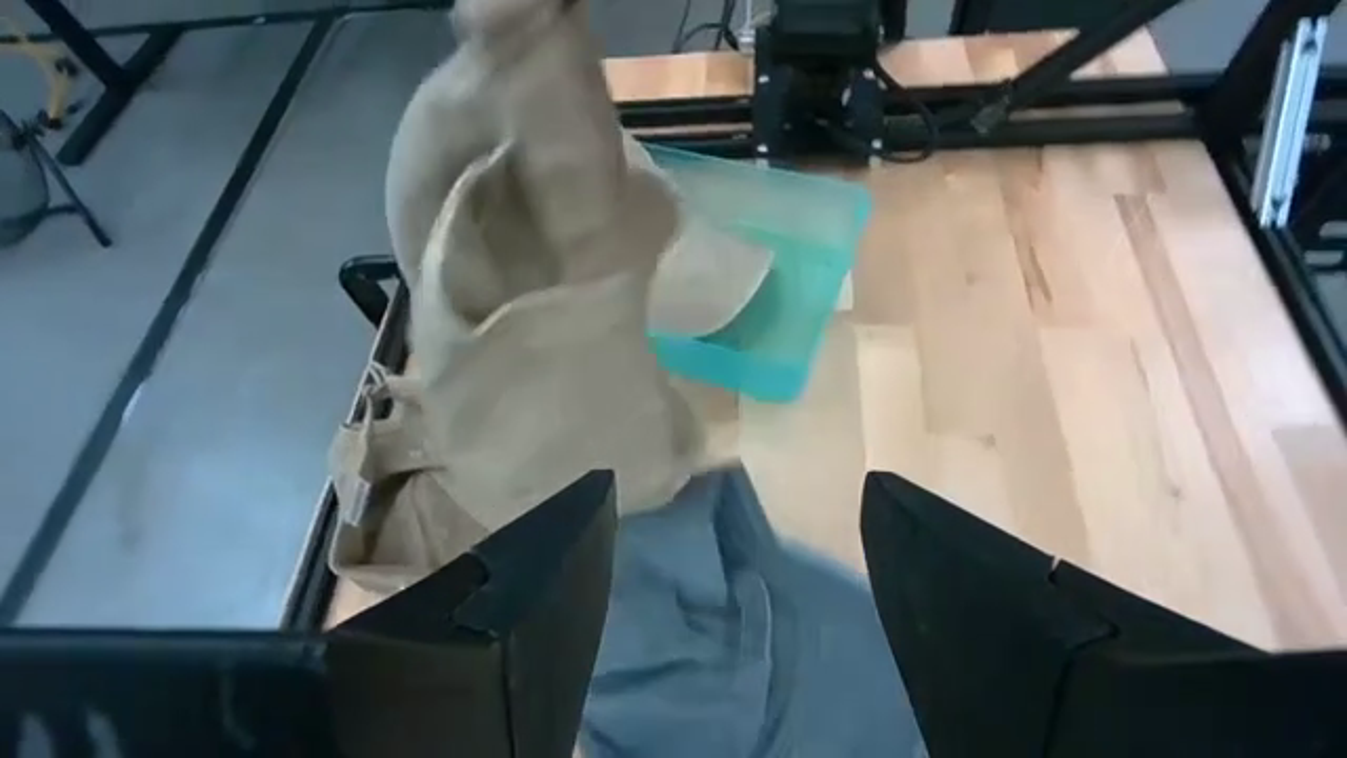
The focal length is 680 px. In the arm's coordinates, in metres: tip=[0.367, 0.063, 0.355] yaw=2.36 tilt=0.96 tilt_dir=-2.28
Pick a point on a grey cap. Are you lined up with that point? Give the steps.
Grey cap: pixel (727, 634)
Going straight down, the gripper lands: below the image
Offset right in the image ≈ -0.018 m
Offset up in the image ≈ 0.057 m
Image right, in the arm's axes = (cos(yaw), sin(yaw)) = (cos(2.36), sin(2.36)) = (-0.710, 0.704)
Image up, in the arm's axes = (-sin(yaw), cos(yaw)) = (-0.704, -0.710)
Move = offset right × image right + offset up × image up = -0.018 × (-0.710, 0.704) + 0.057 × (-0.704, -0.710) = (-0.027, -0.053) m
New position = tip + move = (0.367, 0.063) + (-0.027, -0.053) = (0.340, 0.010) m
Distance to move = √((-0.027)² + (-0.053)²) = 0.059 m
Lined up (within 0.02 m)? 0.059 ≥ 0.02, so no
